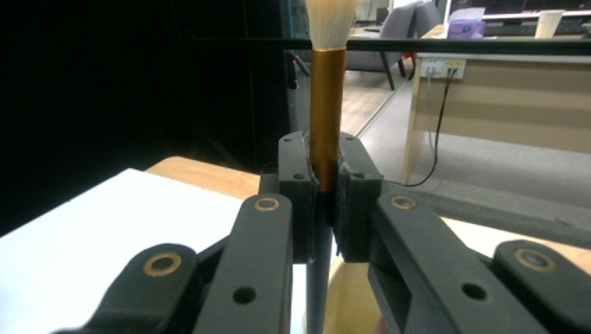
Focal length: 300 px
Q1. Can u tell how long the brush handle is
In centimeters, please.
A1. roughly 4.4cm

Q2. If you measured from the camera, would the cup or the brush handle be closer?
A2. the brush handle

